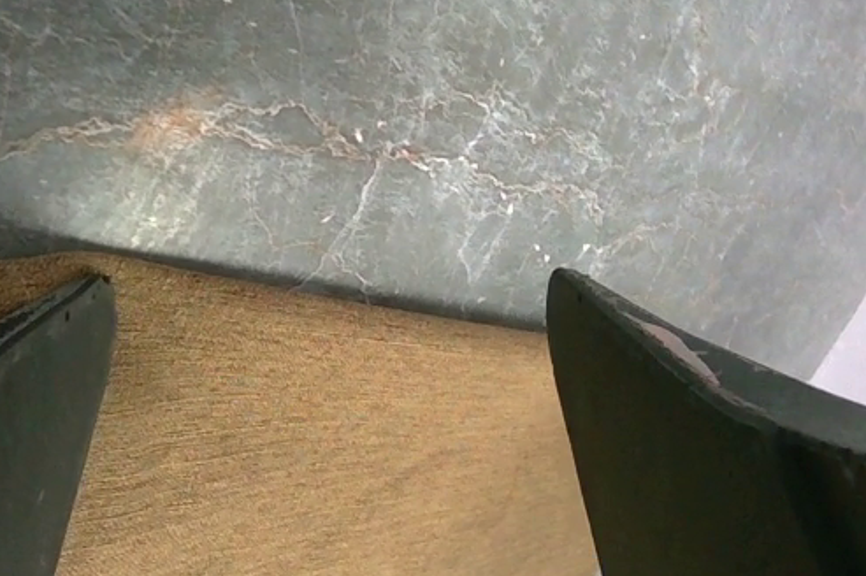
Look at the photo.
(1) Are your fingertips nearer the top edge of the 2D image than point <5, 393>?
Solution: Yes.
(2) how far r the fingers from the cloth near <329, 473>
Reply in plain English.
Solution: About 110 mm.
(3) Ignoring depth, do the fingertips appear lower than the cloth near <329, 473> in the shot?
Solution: No.
